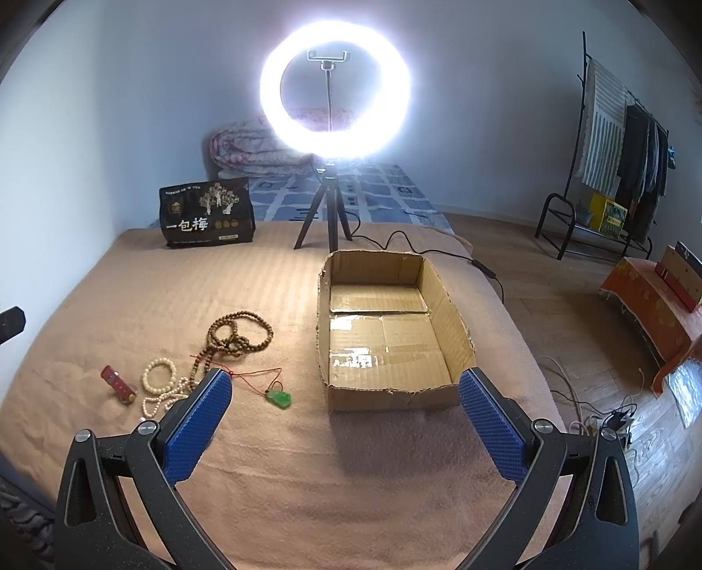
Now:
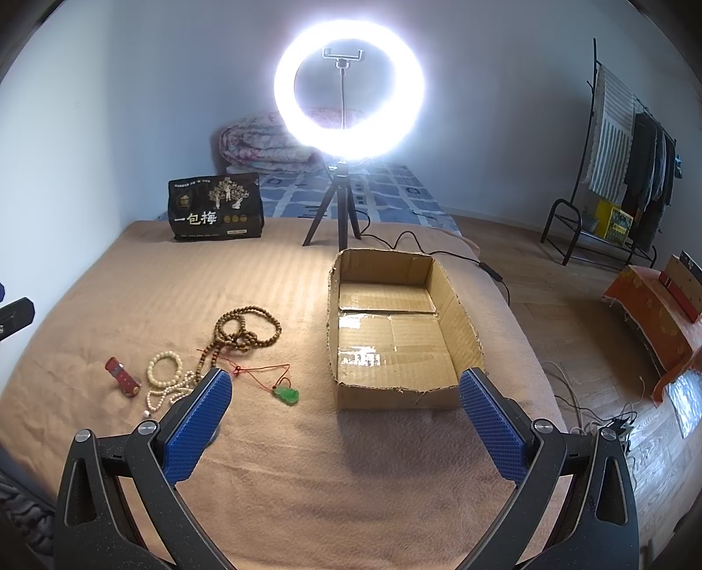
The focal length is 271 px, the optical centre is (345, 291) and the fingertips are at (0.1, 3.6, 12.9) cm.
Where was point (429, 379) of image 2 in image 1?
[421, 378]
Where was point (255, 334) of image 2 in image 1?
[247, 339]
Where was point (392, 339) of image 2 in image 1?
[383, 339]
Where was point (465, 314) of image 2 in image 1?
[456, 312]
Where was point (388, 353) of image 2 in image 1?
[380, 353]
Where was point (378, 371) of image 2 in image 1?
[370, 372]
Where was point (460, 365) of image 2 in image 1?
[453, 364]
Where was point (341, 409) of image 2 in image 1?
[333, 411]
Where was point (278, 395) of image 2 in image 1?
[270, 399]
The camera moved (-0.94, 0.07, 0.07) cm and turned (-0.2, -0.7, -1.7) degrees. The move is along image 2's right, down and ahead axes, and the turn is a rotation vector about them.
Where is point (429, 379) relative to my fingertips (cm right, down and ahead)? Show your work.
Match in image 1: (421, 378)
Lens distortion: small
Corrected for the turn = (421, 378) rotated by (0.2, 0.7, 1.7) degrees = (422, 380)
Shift in x = 422 − 429 = -7 px, too small to triangulate
Depth by eye ≈ 31.4 cm
Right of the camera ≈ 10.5 cm
Down from the camera ≈ 10.9 cm
From the fingertips = (right, down, depth) − fingertips = (10.5, 10.9, 31.4) − (0.1, 3.6, 12.9) = (10.4, 7.3, 18.5) cm
Between the fingers? no
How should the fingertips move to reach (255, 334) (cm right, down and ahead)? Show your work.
Match in image 1: (247, 339)
Lens distortion: small
Corrected for the turn = (247, 339) rotated by (0.2, 0.7, 1.7) degrees = (249, 335)
Shift in x = 249 − 255 = -6 px, too small to triangulate
Depth by eye ≈ 35.2 cm
Right of the camera ≈ -12.3 cm
Down from the camera ≈ 5.9 cm
From the fingertips = (right, down, depth) − fingertips = (-12.3, 5.9, 35.2) − (0.1, 3.6, 12.9) = (-12.4, 2.3, 22.3) cm
Between the fingers? no
